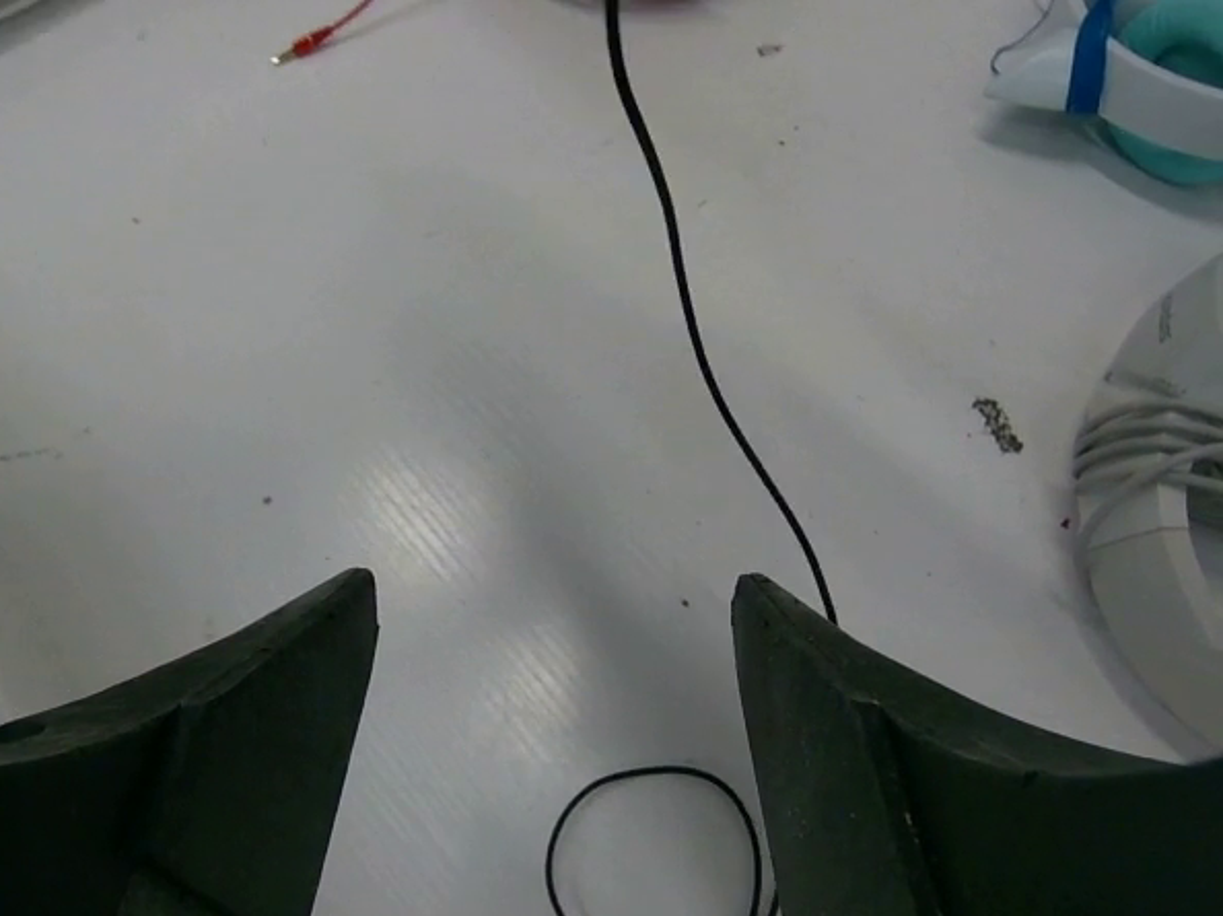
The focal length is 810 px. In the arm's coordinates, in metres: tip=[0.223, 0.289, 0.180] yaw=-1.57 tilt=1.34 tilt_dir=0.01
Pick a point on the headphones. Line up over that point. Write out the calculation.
Headphones: pixel (1129, 62)
Going straight down, the gripper lands at: (592, 743)
Gap right in the picture ≈ 0.246 m
Gap up in the picture ≈ 0.285 m
Picture right, in the arm's axes = (cos(yaw), sin(yaw)) = (cos(-1.57), sin(-1.57)) = (0.001, -1.000)
Picture up, in the arm's axes = (-sin(yaw), cos(yaw)) = (1.000, 0.001)
Move = gap right * picture right + gap up * picture up = 0.246 * (0.001, -1.000) + 0.285 * (1.000, 0.001) = (0.285, -0.246) m
Target = tip + move = (0.223, 0.289) + (0.285, -0.246) = (0.508, 0.043) m
Length of the move = sqrt(0.285^2 + (-0.246)^2) = 0.376 m
Already lined up (within 0.02 m)? 0.376 >= 0.02, so no
